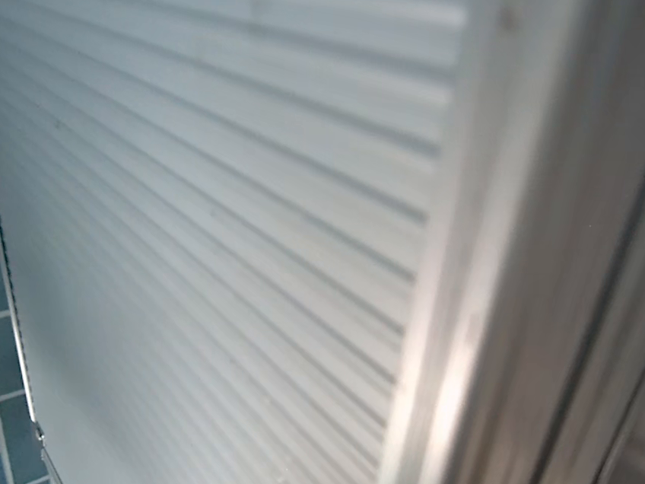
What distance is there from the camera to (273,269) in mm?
68

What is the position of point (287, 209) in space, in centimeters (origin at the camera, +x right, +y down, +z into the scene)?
(-0.4, -0.3, 6.3)

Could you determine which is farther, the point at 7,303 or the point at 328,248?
the point at 7,303

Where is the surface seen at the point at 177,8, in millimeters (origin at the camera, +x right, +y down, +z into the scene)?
(-20, -29, 76)

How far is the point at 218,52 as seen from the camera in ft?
0.23

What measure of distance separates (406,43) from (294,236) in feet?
0.08

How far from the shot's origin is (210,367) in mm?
87

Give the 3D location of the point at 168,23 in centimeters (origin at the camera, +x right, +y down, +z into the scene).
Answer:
(-2.2, -2.9, 7.8)

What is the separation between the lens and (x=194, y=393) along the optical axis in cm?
9.4

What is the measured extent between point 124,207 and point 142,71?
0.03 m

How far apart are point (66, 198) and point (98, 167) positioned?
31mm

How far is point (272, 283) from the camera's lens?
6.8cm

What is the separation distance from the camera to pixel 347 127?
5.4cm

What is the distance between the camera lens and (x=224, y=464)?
0.296 ft

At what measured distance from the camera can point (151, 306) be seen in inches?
3.98

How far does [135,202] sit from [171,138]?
2.0 cm

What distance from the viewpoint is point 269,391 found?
0.242 feet
